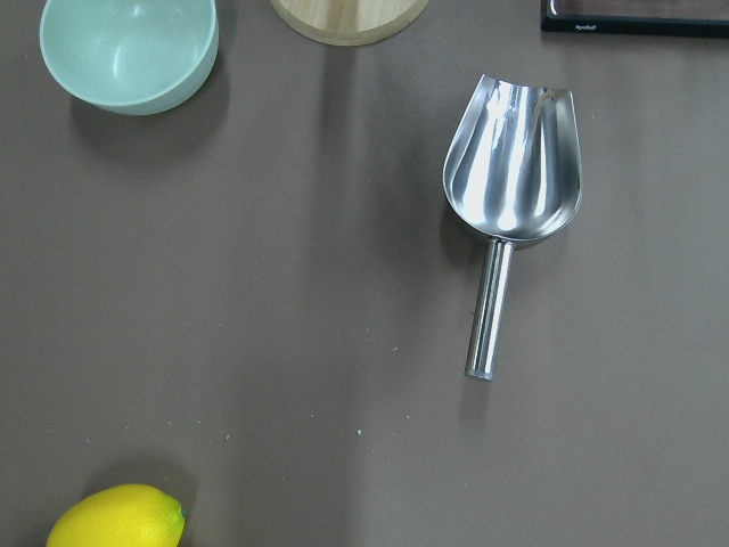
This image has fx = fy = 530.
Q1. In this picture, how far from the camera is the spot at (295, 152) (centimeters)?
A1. 42.4 cm

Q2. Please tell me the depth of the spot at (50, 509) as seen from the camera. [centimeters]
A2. 38.5 cm

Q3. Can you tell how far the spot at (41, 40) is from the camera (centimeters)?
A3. 39.4 cm

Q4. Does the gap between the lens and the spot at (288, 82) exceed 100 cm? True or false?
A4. false

